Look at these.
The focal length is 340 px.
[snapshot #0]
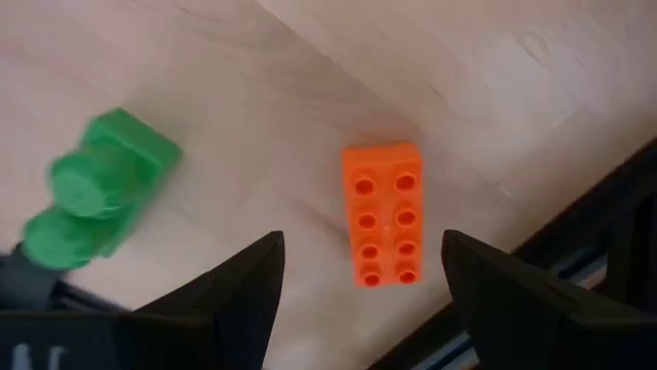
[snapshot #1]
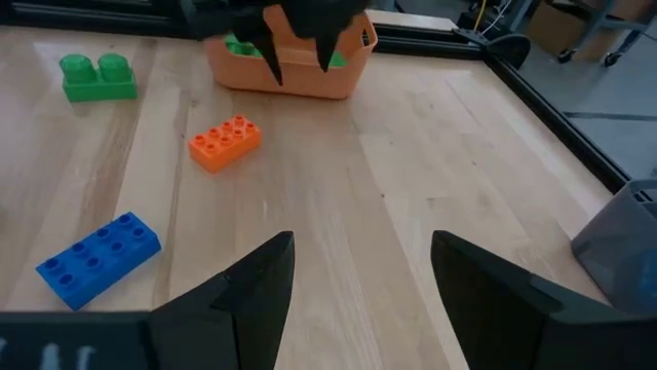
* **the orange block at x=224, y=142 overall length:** 6.8 centimeters
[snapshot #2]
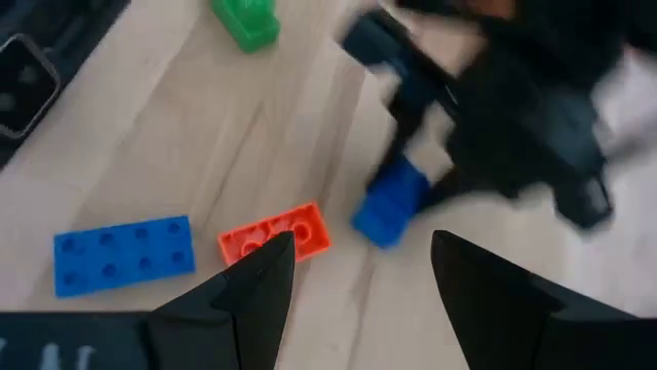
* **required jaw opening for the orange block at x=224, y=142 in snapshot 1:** 3.7 centimeters
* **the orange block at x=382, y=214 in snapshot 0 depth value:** 14.1 centimeters
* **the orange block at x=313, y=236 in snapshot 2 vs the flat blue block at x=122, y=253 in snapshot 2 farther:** the orange block
